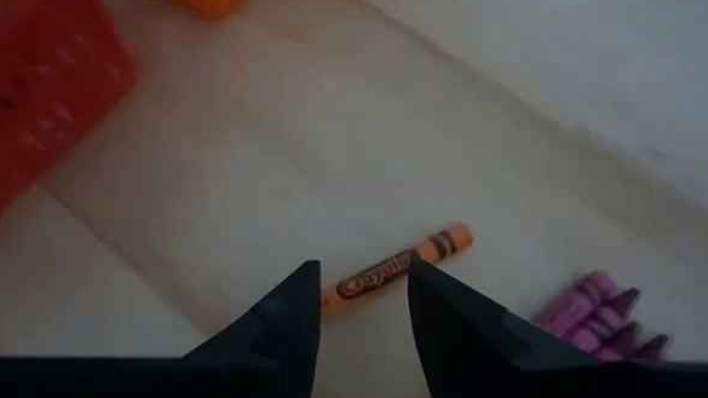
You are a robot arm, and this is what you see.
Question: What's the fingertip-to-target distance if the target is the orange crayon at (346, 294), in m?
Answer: 0.027 m.

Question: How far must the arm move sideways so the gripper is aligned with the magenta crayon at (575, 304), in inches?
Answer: 2.7 in right.

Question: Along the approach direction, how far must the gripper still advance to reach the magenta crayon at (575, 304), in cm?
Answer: 1.1 cm.

